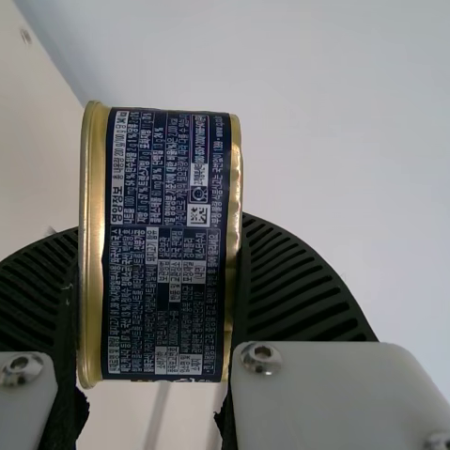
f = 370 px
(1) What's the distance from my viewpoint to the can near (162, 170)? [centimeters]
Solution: 10.5 centimeters
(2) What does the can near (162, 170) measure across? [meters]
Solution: 0.046 meters
